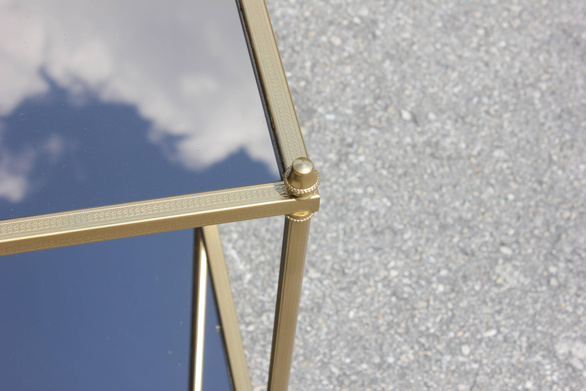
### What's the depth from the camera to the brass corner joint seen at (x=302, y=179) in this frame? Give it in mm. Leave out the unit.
480

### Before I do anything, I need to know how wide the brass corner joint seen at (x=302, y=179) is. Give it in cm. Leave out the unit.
2.2

